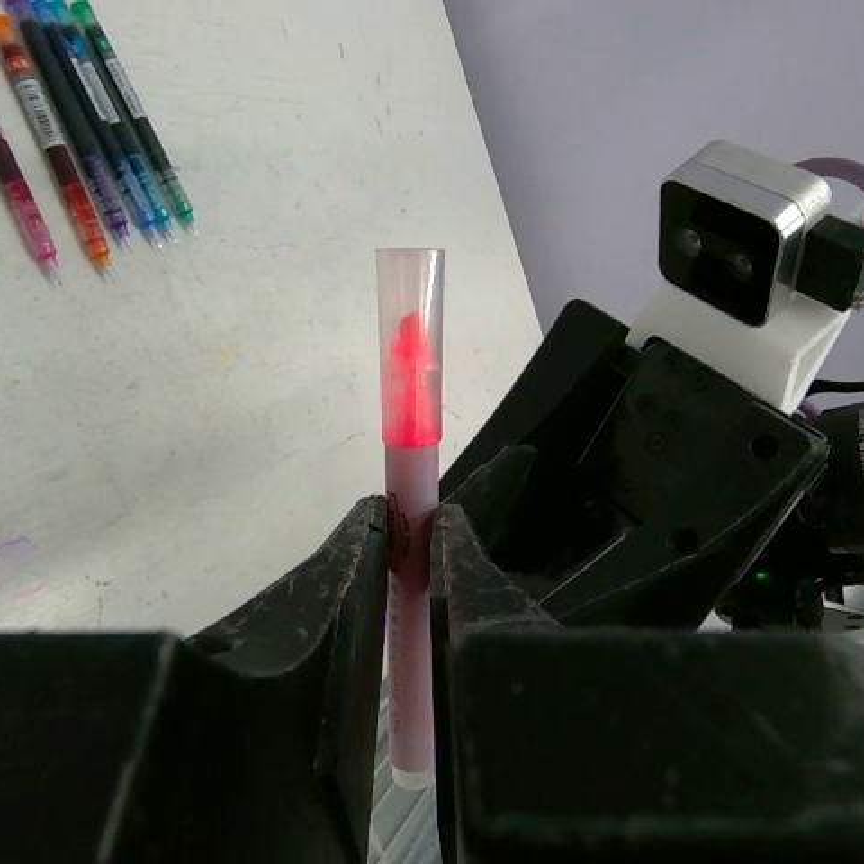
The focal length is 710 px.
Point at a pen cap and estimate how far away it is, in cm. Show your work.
Pixel: (409, 274)
Endpoints: (410, 249), (410, 447)
Size in pixels = 447 - 249 = 198 px
Real size: about 3.8 cm
Depth = focal length * real size / size in pixels = 710 * 3.8 / 198 = 13.6 cm
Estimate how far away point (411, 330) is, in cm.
13.4
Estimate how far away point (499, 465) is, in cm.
21.3
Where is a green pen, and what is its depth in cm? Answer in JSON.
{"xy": [170, 180], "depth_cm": 37.9}
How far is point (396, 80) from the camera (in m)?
0.60
